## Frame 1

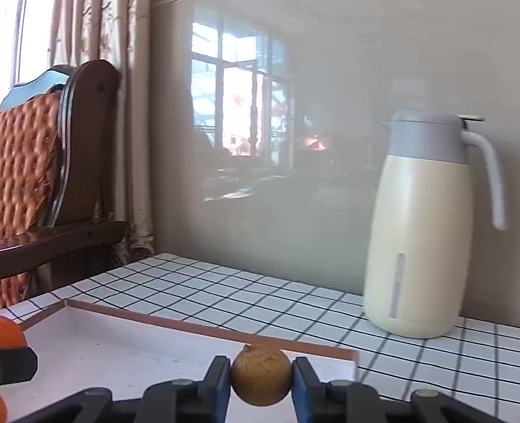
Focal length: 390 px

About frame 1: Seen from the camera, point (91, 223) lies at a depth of 724 mm.
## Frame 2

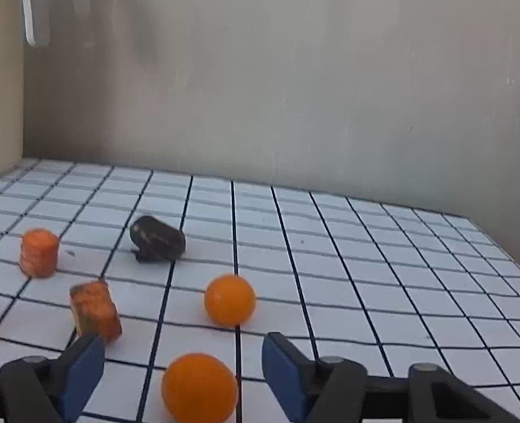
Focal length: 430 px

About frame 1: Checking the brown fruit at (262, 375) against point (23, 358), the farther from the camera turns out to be point (23, 358).
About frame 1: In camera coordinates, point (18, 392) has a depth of 299 mm.
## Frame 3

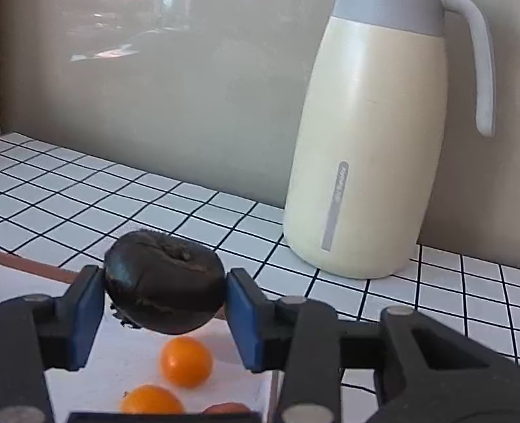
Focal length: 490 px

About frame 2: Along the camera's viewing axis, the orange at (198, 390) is 174 mm out.
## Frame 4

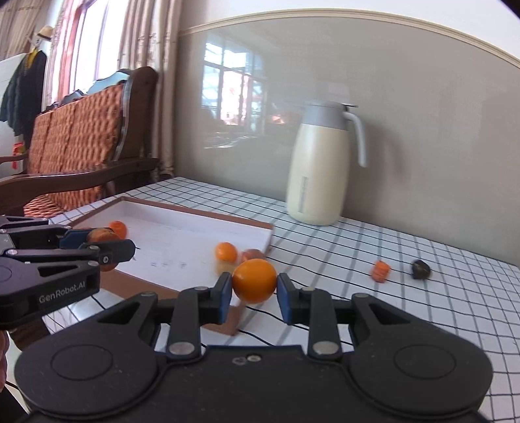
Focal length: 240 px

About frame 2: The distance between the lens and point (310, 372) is 95 mm.
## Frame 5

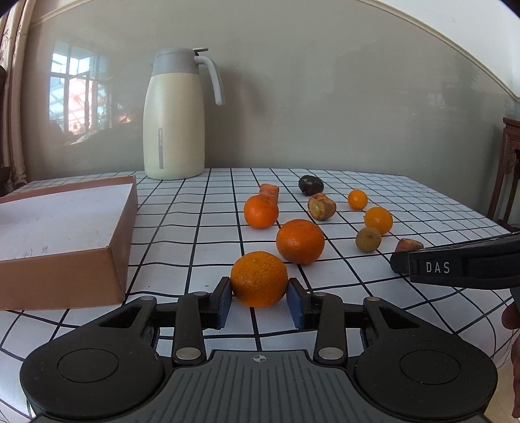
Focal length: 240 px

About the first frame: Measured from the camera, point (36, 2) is 1247 mm away.
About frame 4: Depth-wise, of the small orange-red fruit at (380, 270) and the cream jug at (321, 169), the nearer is the small orange-red fruit.
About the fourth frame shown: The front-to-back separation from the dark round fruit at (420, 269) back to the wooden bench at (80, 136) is 464 mm.
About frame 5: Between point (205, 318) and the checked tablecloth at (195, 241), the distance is 155 mm.
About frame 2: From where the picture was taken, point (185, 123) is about 525 mm away.
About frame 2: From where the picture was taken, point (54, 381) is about 81 mm away.
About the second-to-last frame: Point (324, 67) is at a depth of 554 mm.
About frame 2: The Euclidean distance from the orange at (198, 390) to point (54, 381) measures 104 mm.
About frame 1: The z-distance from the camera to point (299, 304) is 551 mm.
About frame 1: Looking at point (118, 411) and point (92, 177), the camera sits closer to point (118, 411).
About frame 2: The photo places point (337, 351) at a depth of 256 mm.
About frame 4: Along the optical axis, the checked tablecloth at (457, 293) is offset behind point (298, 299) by 212 mm.
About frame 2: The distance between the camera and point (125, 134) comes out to 523 mm.
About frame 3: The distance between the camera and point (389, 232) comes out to 420 mm.
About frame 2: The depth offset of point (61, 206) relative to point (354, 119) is -166 mm.
